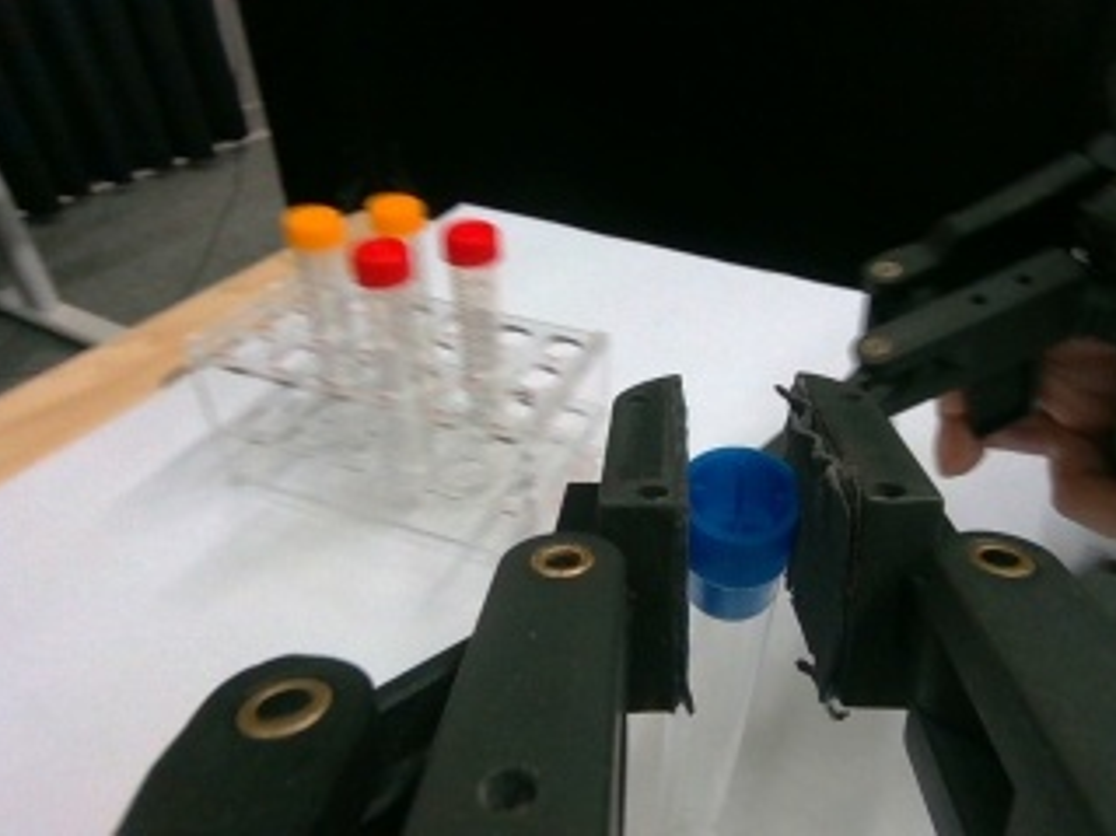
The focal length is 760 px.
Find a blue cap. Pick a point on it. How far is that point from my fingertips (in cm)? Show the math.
Where the fingertips would meet: pixel (729, 468), depth: about 11.4 cm
Blue cap: pixel (743, 491), depth: about 8.6 cm
Ahead = object depth - fingertip depth = 8.6 - 11.4 = -2.8 cm
Right of the fingertips: about -0.1 cm
Down from the fingertips: about 0.1 cm
Total distance = sqrt(ahead^2 + right^2 + down^2) = sqrt((-2.8)^2 + (-0.1)^2 + 0.1^2) = 2.8 cm
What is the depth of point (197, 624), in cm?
28.5
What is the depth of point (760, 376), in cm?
43.8
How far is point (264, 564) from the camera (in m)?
0.309
